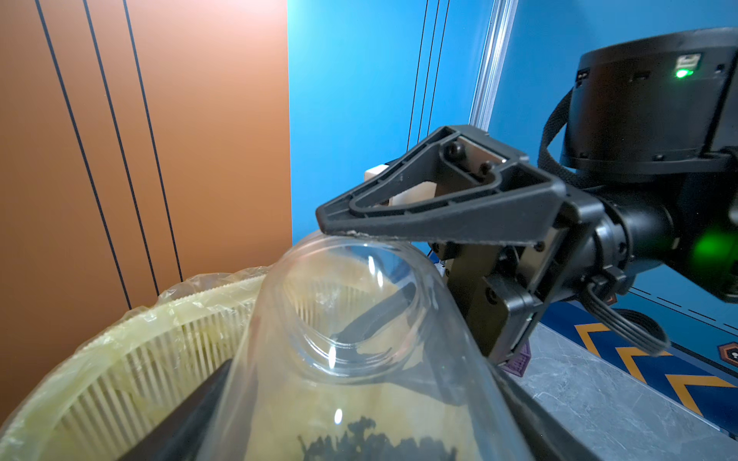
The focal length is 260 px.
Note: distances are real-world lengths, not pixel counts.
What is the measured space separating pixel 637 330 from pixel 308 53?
0.515 meters

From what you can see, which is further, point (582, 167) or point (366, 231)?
point (582, 167)

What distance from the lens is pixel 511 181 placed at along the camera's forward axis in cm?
9.6

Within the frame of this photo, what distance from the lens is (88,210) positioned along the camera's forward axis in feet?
1.146

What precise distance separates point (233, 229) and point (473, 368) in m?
0.484

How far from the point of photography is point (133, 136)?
0.351 m

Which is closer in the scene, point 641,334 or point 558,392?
point 641,334

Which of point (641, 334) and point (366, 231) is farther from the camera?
point (641, 334)

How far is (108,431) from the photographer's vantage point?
161mm

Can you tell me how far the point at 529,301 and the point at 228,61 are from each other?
0.466m

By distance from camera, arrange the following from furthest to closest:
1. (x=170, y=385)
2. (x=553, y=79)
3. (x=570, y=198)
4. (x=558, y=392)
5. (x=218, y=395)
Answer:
(x=553, y=79) → (x=558, y=392) → (x=170, y=385) → (x=570, y=198) → (x=218, y=395)

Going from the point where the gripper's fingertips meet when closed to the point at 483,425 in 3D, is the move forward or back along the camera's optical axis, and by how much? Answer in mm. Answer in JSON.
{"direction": "back", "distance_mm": 34}

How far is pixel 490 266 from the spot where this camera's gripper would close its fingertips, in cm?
7.9

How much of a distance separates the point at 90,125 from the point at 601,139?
50.6 centimetres

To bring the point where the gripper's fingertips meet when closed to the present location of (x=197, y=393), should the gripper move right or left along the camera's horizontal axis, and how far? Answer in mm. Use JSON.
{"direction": "left", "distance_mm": 48}

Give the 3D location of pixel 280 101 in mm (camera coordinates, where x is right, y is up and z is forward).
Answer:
(-141, 203, 448)

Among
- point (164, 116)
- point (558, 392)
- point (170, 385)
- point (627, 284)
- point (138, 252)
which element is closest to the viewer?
point (627, 284)

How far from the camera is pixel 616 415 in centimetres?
46.8

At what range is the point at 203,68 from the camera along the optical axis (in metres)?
0.371

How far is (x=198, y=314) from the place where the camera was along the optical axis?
20.6 cm

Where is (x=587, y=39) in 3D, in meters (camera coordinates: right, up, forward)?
(0.507, 0.391, 0.576)

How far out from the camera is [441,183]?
0.122 m

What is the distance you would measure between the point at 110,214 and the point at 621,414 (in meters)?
0.907

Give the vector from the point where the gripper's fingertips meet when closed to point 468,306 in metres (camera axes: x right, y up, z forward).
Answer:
(0.059, 0.009, 0.047)

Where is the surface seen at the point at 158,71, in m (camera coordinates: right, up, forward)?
(-0.270, 0.194, 0.343)

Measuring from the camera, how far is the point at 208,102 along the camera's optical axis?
1.272 ft

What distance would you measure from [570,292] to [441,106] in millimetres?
659
